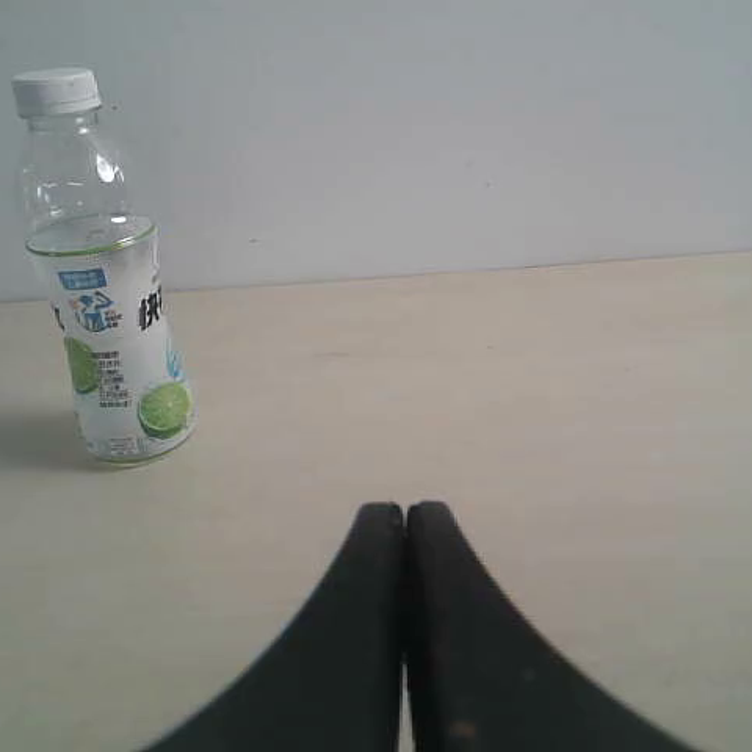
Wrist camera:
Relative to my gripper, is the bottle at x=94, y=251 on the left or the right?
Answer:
Left
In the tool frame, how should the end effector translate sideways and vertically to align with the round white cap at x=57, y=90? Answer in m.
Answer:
Left by 0.162 metres; up by 0.058 metres
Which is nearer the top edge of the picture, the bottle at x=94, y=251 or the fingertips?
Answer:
The bottle at x=94, y=251
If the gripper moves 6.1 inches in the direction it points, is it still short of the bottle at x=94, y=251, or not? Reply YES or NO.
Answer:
YES
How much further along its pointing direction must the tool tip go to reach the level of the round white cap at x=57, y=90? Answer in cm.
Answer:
29.4 centimetres
